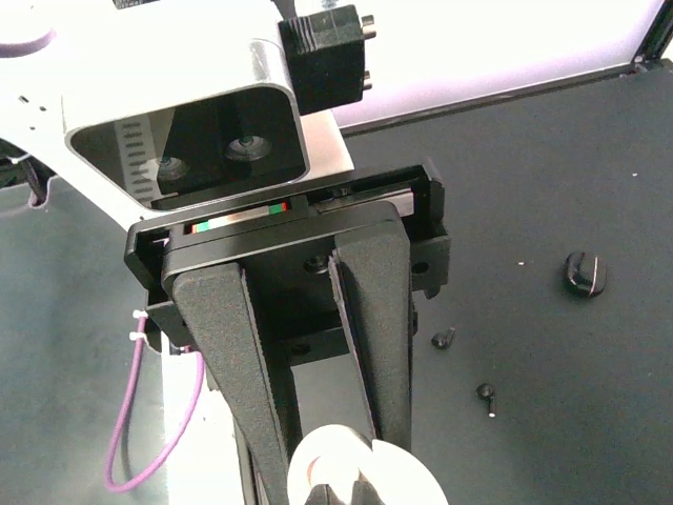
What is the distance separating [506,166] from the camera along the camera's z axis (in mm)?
639

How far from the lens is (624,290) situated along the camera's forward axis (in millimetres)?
527

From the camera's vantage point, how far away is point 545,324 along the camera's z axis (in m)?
0.51

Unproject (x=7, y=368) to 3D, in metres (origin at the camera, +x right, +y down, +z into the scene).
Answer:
(-0.378, 0.134, 0.514)

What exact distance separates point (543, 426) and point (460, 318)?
0.14 metres

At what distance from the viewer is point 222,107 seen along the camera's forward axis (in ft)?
0.26

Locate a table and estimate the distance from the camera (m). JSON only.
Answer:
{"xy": [627, 189], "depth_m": 0.606}

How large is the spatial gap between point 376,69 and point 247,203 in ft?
2.00

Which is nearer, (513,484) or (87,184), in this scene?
(87,184)

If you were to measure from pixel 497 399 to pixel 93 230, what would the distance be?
0.55 meters

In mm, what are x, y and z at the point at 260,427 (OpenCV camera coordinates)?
(-20, 47, 121)

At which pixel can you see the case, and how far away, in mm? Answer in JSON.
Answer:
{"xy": [385, 462], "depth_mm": 106}

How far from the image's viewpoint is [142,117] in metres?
0.08

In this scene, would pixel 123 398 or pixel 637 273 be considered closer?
pixel 123 398

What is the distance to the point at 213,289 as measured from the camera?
12.3 centimetres

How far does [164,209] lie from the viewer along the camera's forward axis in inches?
4.60

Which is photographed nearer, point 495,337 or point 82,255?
point 495,337

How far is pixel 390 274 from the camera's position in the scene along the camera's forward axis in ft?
0.40

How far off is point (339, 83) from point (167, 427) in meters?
0.46
